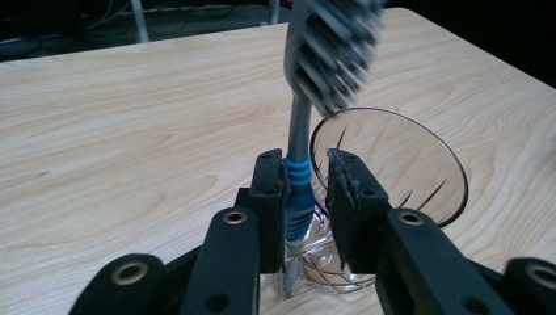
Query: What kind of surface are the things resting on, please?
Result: A light wood-grain tabletop.
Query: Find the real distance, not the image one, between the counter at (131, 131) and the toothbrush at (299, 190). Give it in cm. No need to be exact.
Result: 22 centimeters.
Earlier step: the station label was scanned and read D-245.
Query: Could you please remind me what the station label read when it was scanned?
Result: The station label read D-245.
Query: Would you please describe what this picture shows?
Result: A black two-fingered gripper is around the handle of a grey and blue toothbrush, with a clear glass on a light wood-grain table.
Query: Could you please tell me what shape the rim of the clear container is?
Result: The rim is round.
